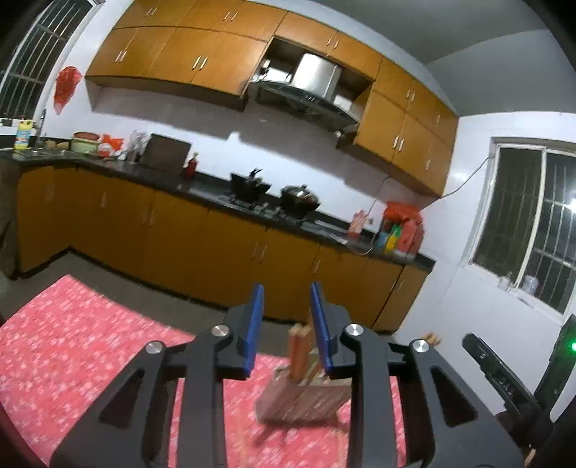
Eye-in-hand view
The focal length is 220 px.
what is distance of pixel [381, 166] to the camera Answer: About 185 cm.
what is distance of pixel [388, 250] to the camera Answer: About 184 cm.
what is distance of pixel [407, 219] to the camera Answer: About 189 cm.
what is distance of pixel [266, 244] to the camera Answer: About 141 cm.
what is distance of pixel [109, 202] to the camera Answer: About 113 cm.
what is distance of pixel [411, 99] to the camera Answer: About 151 cm.
